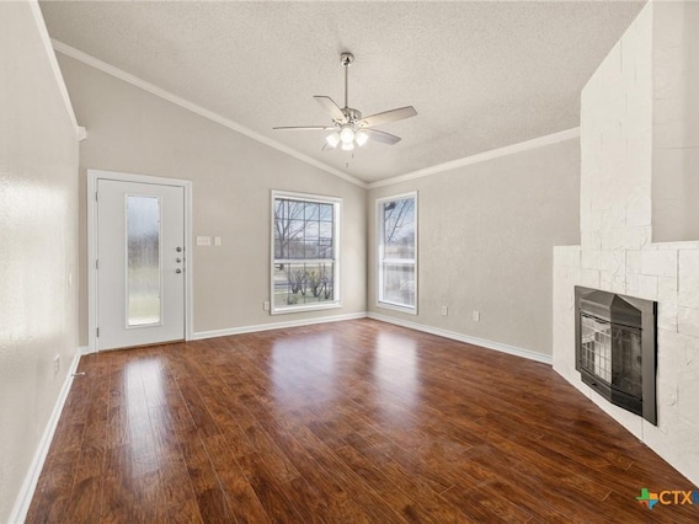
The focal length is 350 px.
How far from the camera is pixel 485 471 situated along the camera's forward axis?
1.82 m

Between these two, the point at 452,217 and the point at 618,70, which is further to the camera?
the point at 452,217

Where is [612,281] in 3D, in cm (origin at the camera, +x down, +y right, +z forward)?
(13, 180, 238)

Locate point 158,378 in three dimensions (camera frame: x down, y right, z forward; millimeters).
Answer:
(1063, -1752, 3167)

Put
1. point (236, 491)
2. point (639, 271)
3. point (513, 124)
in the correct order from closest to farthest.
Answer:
1. point (236, 491)
2. point (639, 271)
3. point (513, 124)

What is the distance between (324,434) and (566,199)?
3168 millimetres

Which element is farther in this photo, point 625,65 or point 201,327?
point 201,327

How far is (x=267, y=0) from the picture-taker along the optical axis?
2648mm

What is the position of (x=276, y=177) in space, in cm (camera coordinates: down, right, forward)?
(-126, -110, 520)

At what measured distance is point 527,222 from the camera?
3.82 m

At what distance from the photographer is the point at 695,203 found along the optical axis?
6.41ft

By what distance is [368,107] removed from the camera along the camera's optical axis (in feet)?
12.2

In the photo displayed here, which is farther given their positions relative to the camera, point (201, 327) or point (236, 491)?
point (201, 327)

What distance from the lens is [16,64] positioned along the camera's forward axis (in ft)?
5.28

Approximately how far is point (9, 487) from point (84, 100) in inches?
159

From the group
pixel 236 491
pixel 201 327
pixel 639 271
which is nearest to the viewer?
pixel 236 491

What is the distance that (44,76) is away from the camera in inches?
86.3

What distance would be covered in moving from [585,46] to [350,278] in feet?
14.2

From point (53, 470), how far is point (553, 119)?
4.54m

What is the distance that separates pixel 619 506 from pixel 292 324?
433 cm

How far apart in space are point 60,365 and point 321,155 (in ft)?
13.2

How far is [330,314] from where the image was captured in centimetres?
582

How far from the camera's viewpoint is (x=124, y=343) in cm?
412
